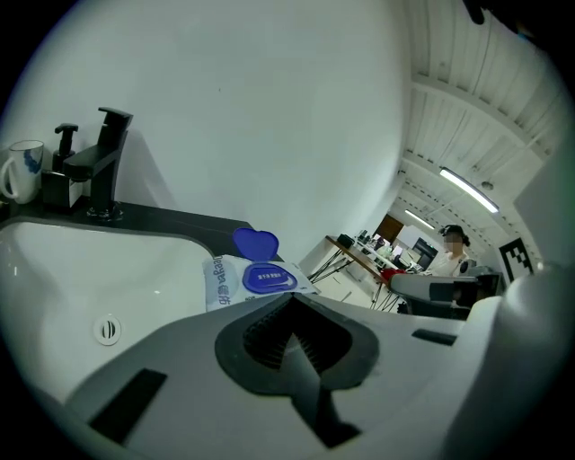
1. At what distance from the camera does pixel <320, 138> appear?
48.1 centimeters.
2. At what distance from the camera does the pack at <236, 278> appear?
19.3 centimeters.
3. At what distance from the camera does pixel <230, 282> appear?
18.3 centimeters.
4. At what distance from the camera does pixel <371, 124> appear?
68.9 centimeters.
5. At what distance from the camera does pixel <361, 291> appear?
251.8 centimeters.
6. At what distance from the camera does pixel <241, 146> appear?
31.1 centimeters.
